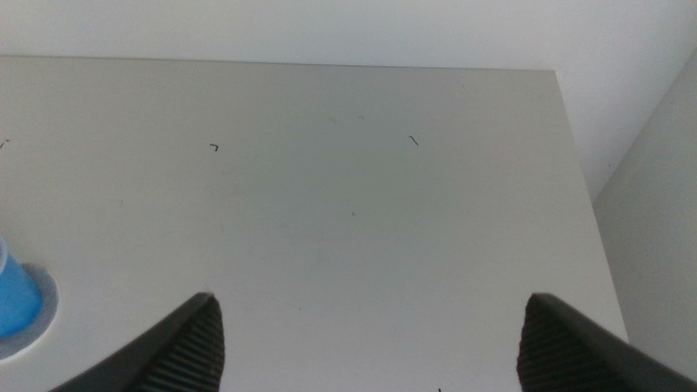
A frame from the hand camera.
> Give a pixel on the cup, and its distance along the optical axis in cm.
(11, 299), 38.5 cm
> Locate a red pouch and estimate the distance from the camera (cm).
not in this picture
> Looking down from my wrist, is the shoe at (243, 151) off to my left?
no shoe in this image
